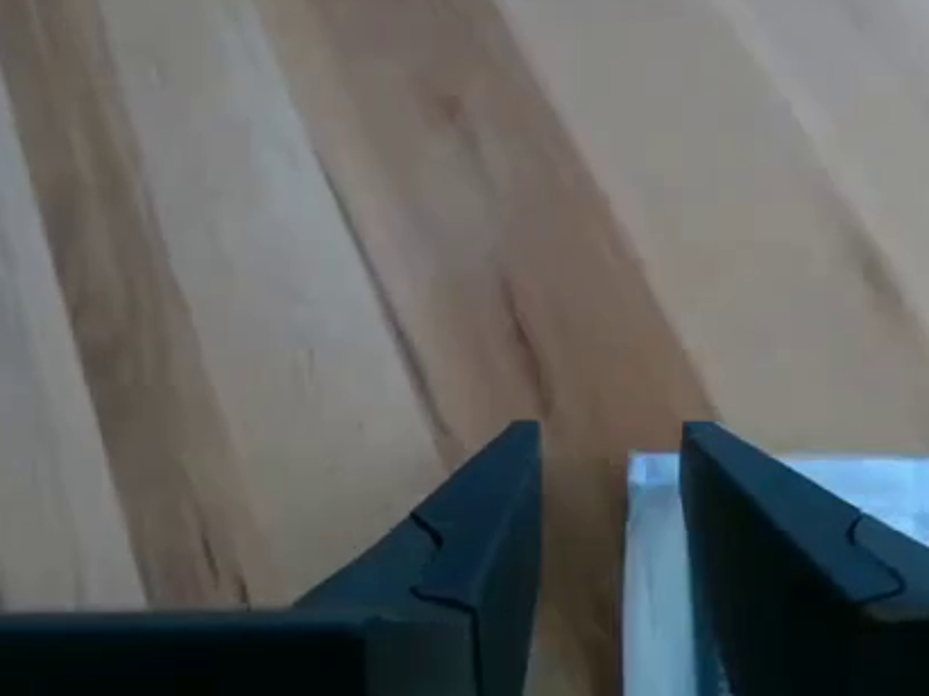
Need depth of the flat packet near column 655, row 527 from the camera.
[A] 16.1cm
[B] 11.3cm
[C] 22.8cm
[B]
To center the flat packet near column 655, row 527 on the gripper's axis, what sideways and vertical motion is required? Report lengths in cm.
right: 0.5cm; down: 1.3cm
